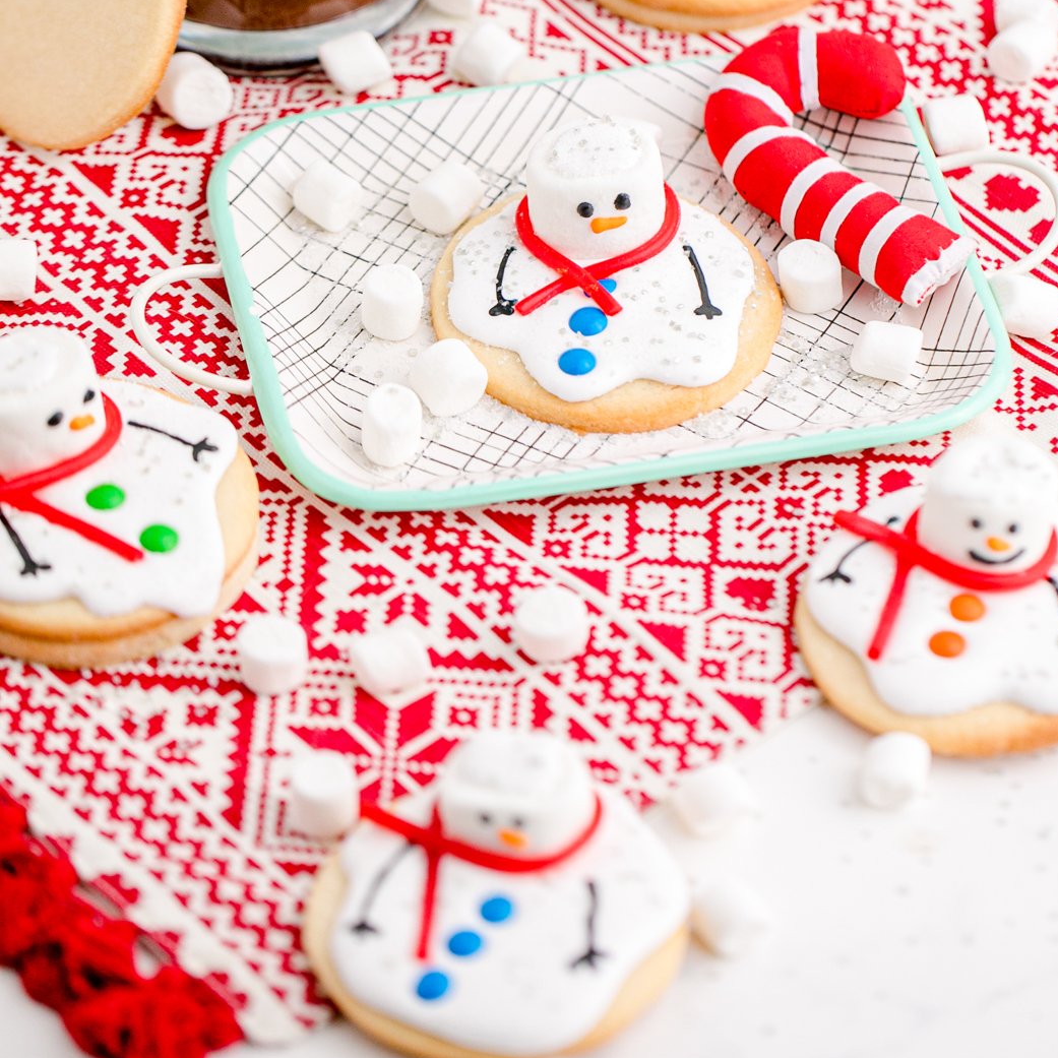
For the red and white striped candy cane at pixel <818, 173>, the width is 44 mm.
By my estimate, the red licorice scarf at pixel <934, 566> is 599 mm from the camera.
From the viewpoint of this photo, the snowman cookie with blue buttons at pixel <500, 912> is 549 mm away.
